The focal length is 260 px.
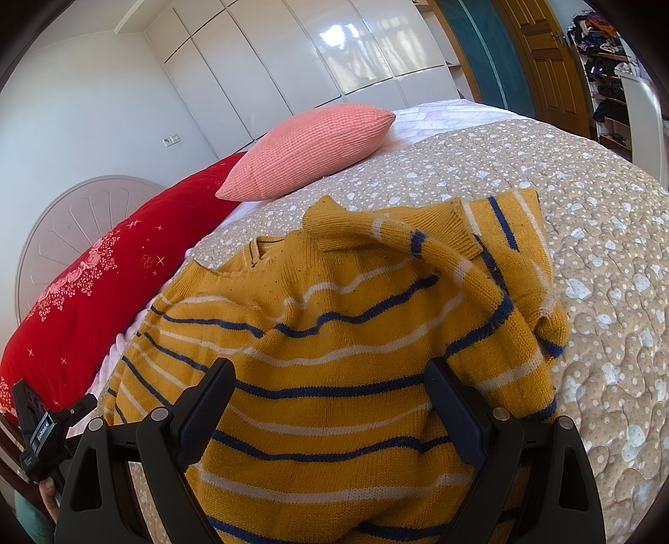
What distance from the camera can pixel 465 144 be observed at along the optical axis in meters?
0.318

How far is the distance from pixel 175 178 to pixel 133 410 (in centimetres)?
183.9

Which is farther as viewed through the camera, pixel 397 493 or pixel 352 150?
pixel 352 150

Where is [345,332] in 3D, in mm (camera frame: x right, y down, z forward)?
(6, 24, 129)

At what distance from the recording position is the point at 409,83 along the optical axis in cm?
133.0

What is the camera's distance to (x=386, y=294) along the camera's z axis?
0.133 metres

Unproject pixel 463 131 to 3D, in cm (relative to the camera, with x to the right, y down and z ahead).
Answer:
(24.4, -28.6, 36.9)

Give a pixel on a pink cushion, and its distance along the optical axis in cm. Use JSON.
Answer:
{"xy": [310, 151], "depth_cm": 45.2}

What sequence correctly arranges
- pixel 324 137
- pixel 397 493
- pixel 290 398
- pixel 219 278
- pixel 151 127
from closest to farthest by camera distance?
pixel 397 493, pixel 290 398, pixel 219 278, pixel 324 137, pixel 151 127

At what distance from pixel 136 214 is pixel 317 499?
2.369ft

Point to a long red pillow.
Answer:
[92, 293]

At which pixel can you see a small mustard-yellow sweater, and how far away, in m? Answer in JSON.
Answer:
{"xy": [335, 335], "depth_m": 0.130}

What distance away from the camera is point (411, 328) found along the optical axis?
0.119 m

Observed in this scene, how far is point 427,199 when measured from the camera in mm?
257

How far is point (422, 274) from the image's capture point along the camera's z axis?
0.130 meters

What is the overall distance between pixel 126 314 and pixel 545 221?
2.282ft

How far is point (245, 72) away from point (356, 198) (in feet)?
6.267

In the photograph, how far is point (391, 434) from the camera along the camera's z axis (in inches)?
3.45

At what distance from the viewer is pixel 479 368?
0.091 m

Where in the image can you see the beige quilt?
(586,209)

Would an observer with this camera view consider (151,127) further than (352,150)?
Yes
